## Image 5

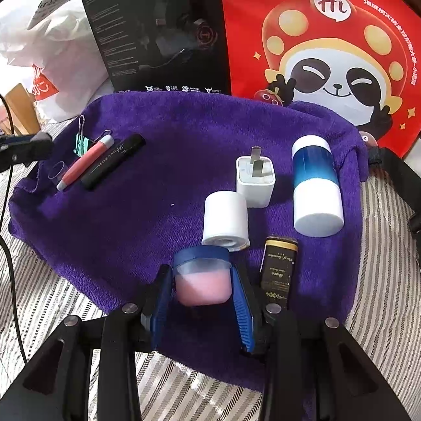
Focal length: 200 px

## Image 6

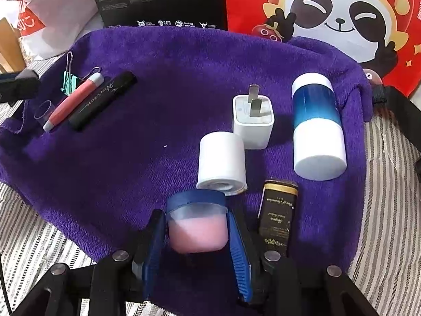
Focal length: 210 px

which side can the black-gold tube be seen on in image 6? right
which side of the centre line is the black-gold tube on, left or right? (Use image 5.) right
